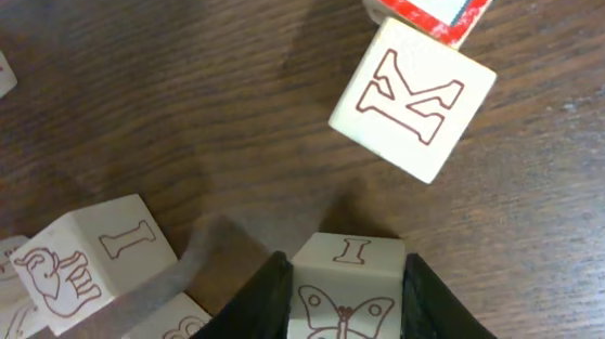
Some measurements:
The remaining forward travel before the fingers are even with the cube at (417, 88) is 11mm.
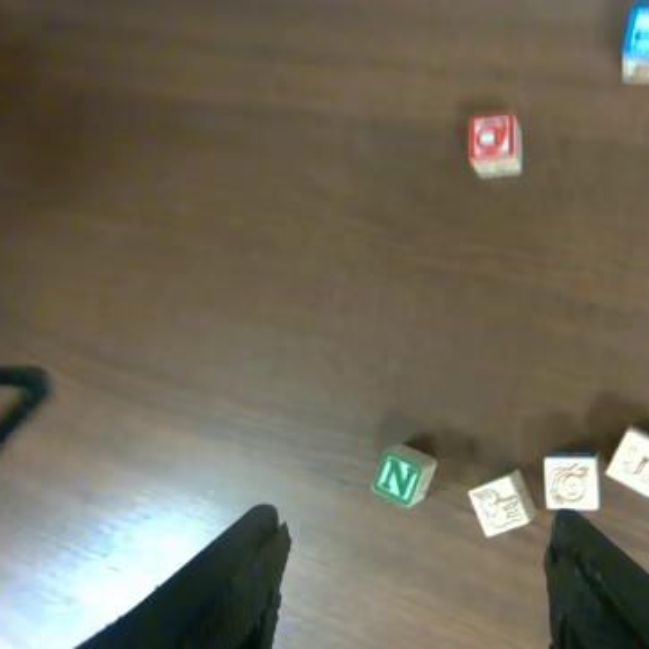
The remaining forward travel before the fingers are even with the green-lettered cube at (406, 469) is 237mm.
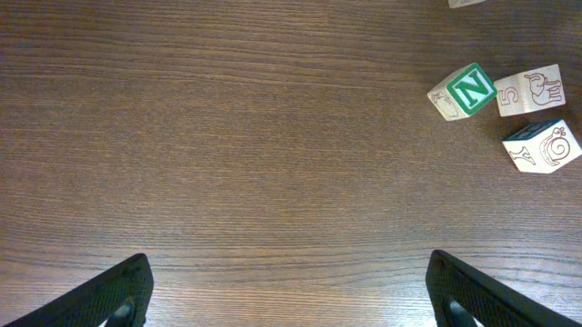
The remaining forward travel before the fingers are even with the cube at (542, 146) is 134mm.
